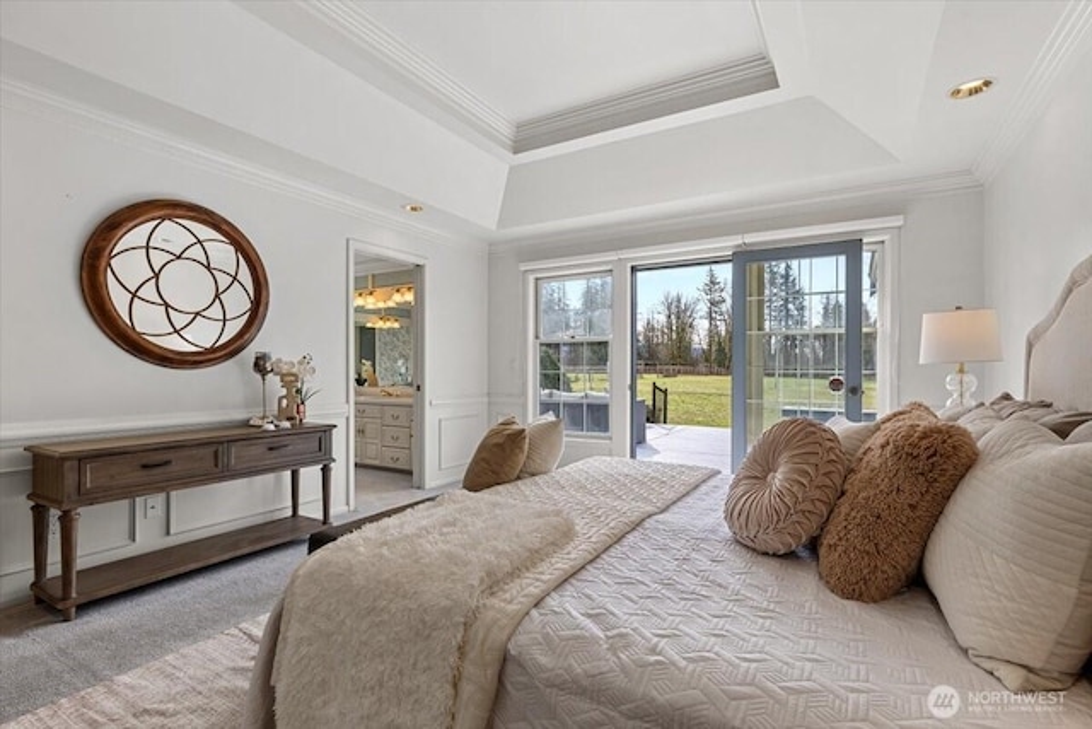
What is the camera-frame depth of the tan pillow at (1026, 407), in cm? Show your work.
Edge pixels: (990, 401), (1052, 414)
Actual size across the view ≈ 20.5 cm
Size in the image = √((1052 - 990)² + (414 - 401)²) = 63 px
Focal length ≈ 520 px
Distance = focal length × actual size / size in the image = 520 × 20.5 / 63 = 169.2 cm
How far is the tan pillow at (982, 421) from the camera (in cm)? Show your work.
Edge pixels: (968, 430), (992, 409)
Actual size across the view ≈ 9.3 cm
Size in the image = √((992 - 968)² + (430 - 409)²) = 32 px
Distance = focal length × actual size / size in the image = 520 × 9.3 / 32 = 151.1 cm
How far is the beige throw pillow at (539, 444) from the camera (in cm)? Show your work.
Edge pixels: (543, 417), (532, 476)
Actual size across the view ≈ 29.7 cm
Size in the image = √((543 - 532)² + (476 - 417)²) = 60 px
Distance = focal length × actual size / size in the image = 520 × 29.7 / 60 = 257.4 cm
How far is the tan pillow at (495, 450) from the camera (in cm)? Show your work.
Edge pixels: (511, 417), (475, 492)
Actual size across the view ≈ 36.9 cm
Size in the image = √((511 - 475)² + (492 - 417)²) = 83 px
Distance = focal length × actual size / size in the image = 520 × 36.9 / 83 = 231.2 cm
